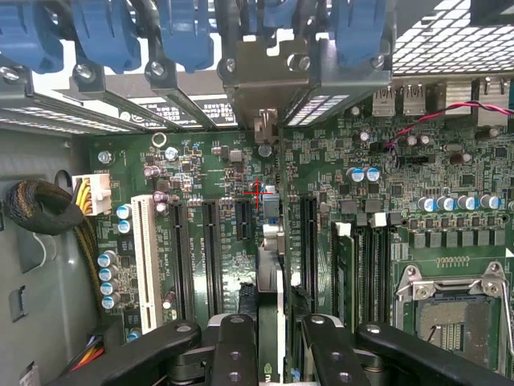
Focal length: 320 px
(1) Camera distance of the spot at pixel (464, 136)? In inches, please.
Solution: Around 7.8 inches.
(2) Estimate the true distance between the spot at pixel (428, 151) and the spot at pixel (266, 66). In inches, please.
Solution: Around 6.1 inches.
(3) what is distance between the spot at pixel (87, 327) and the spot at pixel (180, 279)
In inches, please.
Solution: Around 2.6 inches.
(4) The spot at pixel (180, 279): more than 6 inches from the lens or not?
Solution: Yes.
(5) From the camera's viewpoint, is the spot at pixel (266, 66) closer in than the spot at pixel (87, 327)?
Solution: Yes.
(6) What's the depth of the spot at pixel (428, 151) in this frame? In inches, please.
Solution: Around 7.8 inches.
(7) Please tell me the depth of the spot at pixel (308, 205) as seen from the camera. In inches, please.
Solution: Around 7.7 inches.
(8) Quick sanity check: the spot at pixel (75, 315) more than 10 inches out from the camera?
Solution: No.
